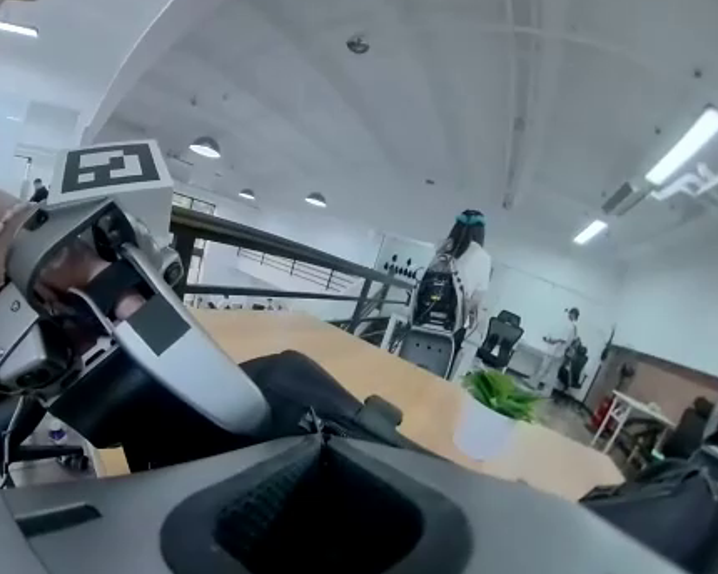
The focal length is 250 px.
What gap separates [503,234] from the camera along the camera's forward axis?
17.593ft

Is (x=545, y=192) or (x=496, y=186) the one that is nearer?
(x=545, y=192)

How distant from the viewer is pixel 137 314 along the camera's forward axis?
0.079 meters

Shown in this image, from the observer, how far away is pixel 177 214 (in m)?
0.591

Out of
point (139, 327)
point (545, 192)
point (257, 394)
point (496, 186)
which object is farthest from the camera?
point (496, 186)

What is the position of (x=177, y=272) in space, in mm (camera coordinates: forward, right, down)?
(152, -127, -13)

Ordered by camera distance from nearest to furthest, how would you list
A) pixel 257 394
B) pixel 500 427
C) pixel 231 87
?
pixel 257 394, pixel 500 427, pixel 231 87

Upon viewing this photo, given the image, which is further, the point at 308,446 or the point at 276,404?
the point at 276,404

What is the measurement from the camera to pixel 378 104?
3638 millimetres

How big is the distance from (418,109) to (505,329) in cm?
348.3

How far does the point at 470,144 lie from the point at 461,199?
76.76 inches

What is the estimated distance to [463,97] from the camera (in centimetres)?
296.5

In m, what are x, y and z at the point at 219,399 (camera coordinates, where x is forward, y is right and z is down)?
(0.088, -0.057, 0.046)

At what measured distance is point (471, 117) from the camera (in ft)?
10.832

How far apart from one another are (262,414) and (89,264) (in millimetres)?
110

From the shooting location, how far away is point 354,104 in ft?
12.288

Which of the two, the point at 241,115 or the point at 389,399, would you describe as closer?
the point at 389,399

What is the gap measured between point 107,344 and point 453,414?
608mm

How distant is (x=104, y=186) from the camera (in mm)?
83

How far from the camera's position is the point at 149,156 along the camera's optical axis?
4.31 inches

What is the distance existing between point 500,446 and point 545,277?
5678 mm

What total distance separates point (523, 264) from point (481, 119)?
311.5 cm

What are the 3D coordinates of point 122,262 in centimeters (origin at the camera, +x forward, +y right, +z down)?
(8.8, -10.8, -1.4)
